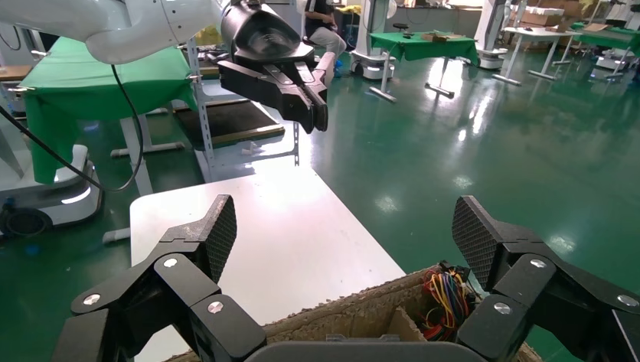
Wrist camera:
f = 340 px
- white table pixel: (263, 227)
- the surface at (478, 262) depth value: 5 inches
